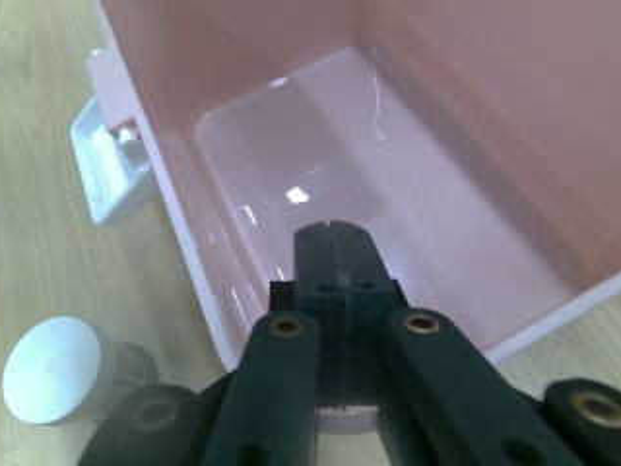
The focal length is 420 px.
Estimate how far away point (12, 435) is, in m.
0.205
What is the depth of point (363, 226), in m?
0.227
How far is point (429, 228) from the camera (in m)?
0.221
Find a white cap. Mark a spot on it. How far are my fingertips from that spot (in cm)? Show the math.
Where the fingertips would meet: at (323, 257), depth ≈ 11.2 cm
White cap: at (61, 366), depth ≈ 16.1 cm
Ahead = object depth − fingertip depth = 16.1 − 11.2 = 4.9 cm
Right of the fingertips ≈ -9.7 cm
Down from the fingertips ≈ 4.5 cm
Distance = √(ahead² + right² + down²) = √(4.9² + (-9.7)² + 4.5²) = 11.8 cm
